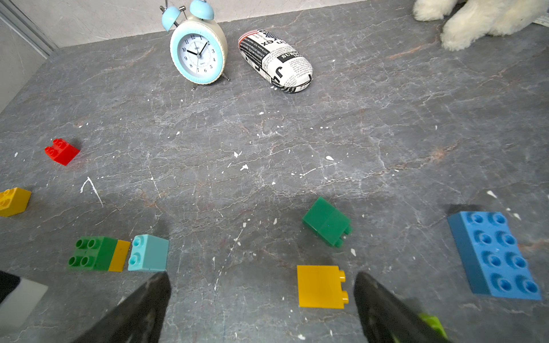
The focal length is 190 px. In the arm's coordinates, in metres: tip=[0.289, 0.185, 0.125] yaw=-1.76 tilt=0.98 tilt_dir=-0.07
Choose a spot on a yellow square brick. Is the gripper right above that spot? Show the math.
Yellow square brick: pixel (320, 286)
Going straight down, the gripper lands at: (284, 284)
Offset right in the picture ~ 0.035 m
Offset up in the picture ~ -0.001 m
Picture right, in the arm's axes = (cos(yaw), sin(yaw)) = (cos(-1.76), sin(-1.76)) = (-0.188, -0.982)
Picture up, in the arm's axes = (-sin(yaw), cos(yaw)) = (0.982, -0.188)
Move = offset right * picture right + offset up * picture up = 0.035 * (-0.188, -0.982) + (-0.001) * (0.982, -0.188) = (-0.008, -0.034) m
New position = tip + move = (0.289, 0.185) + (-0.008, -0.034) = (0.281, 0.151) m
Distance to move = sqrt((-0.008)**2 + (-0.034)**2) = 0.035 m
Lined up (within 0.02 m)? 0.035 >= 0.02, so no
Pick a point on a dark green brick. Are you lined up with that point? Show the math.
Dark green brick: pixel (326, 220)
Going straight down, the gripper lands at: (284, 284)
Offset right in the picture ~ 0.047 m
Offset up in the picture ~ 0.054 m
Picture right, in the arm's axes = (cos(yaw), sin(yaw)) = (cos(-1.76), sin(-1.76)) = (-0.188, -0.982)
Picture up, in the arm's axes = (-sin(yaw), cos(yaw)) = (0.982, -0.188)
Move = offset right * picture right + offset up * picture up = 0.047 * (-0.188, -0.982) + 0.054 * (0.982, -0.188) = (0.044, -0.056) m
New position = tip + move = (0.289, 0.185) + (0.044, -0.056) = (0.333, 0.129) m
Distance to move = sqrt(0.044**2 + (-0.056)**2) = 0.071 m
Lined up (within 0.02 m)? 0.071 >= 0.02, so no
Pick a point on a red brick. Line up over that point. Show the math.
Red brick: pixel (62, 152)
Going straight down, the gripper lands at: (284, 284)
Offset right in the picture ~ -0.348 m
Offset up in the picture ~ 0.172 m
Picture right, in the arm's axes = (cos(yaw), sin(yaw)) = (cos(-1.76), sin(-1.76)) = (-0.188, -0.982)
Picture up, in the arm's axes = (-sin(yaw), cos(yaw)) = (0.982, -0.188)
Move = offset right * picture right + offset up * picture up = -0.348 * (-0.188, -0.982) + 0.172 * (0.982, -0.188) = (0.234, 0.309) m
New position = tip + move = (0.289, 0.185) + (0.234, 0.309) = (0.523, 0.494) m
Distance to move = sqrt(0.234**2 + 0.309**2) = 0.388 m
Lined up already (within 0.02 m)? 0.388 >= 0.02, so no
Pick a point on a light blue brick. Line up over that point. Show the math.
Light blue brick: pixel (149, 252)
Going straight down, the gripper lands at: (284, 284)
Offset right in the picture ~ -0.135 m
Offset up in the picture ~ 0.026 m
Picture right, in the arm's axes = (cos(yaw), sin(yaw)) = (cos(-1.76), sin(-1.76)) = (-0.188, -0.982)
Picture up, in the arm's axes = (-sin(yaw), cos(yaw)) = (0.982, -0.188)
Move = offset right * picture right + offset up * picture up = -0.135 * (-0.188, -0.982) + 0.026 * (0.982, -0.188) = (0.051, 0.128) m
New position = tip + move = (0.289, 0.185) + (0.051, 0.128) = (0.340, 0.313) m
Distance to move = sqrt(0.051**2 + 0.128**2) = 0.138 m
Lined up already (within 0.02 m)? 0.138 >= 0.02, so no
